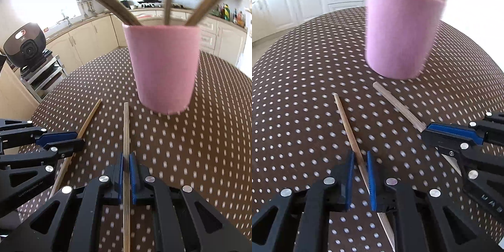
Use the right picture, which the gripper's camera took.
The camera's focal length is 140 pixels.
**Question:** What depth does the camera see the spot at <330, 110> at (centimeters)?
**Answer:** About 14.0 cm.

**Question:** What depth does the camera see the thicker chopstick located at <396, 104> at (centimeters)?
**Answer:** About 14.4 cm.

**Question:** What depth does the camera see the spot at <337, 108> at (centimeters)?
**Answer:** About 14.1 cm.

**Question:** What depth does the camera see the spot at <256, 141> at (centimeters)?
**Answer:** About 11.7 cm.

